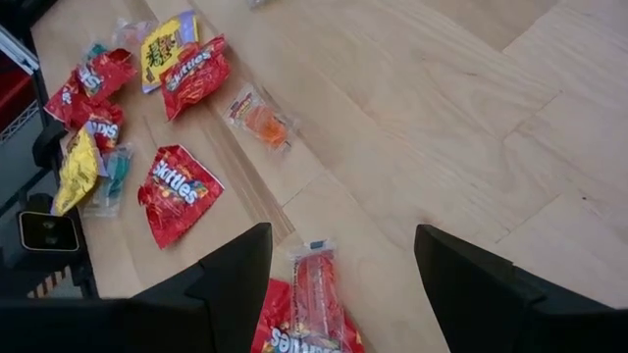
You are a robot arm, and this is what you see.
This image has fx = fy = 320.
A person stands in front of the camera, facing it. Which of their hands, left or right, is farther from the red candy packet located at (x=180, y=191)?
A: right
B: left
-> B
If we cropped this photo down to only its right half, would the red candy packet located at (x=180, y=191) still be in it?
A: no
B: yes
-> A
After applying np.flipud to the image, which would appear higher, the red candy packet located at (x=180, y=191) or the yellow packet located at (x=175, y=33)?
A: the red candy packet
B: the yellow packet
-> A
